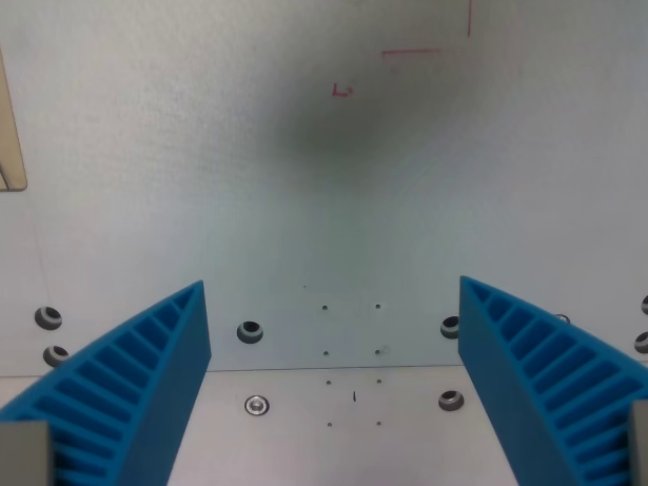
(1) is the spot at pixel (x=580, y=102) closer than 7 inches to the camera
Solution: No
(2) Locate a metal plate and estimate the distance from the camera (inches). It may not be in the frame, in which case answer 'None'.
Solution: (x=334, y=411), 18.2 inches
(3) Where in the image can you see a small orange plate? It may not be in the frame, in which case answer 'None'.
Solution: None
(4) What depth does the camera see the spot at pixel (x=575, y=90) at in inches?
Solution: About 14.9 inches
